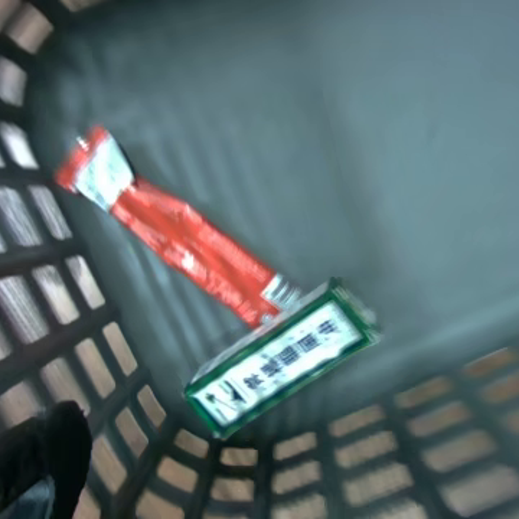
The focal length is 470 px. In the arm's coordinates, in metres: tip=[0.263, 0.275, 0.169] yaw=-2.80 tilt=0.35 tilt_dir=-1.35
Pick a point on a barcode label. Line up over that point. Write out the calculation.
Barcode label: pixel (325, 333)
Going straight down, the gripper lands at: (310, 304)
Error right in the image ≈ 0.007 m
Error up in the image ≈ -0.014 m
Image right, in the arm's axes = (cos(yaw), sin(yaw)) = (cos(-2.80), sin(-2.80)) = (-0.942, -0.335)
Image up, in the arm's axes = (-sin(yaw), cos(yaw)) = (0.335, -0.942)
Move = error right × image right + error up × image up = 0.007 × (-0.942, -0.335) + (-0.014) × (0.335, -0.942) = (-0.011, 0.011) m
Goal = tip + move = (0.263, 0.275) + (-0.011, 0.011) = (0.252, 0.286) m
Distance to move = √((-0.011)² + 0.011²) = 0.016 m
Lined up before moving (within 0.02 m)? 0.016 < 0.02, so yes
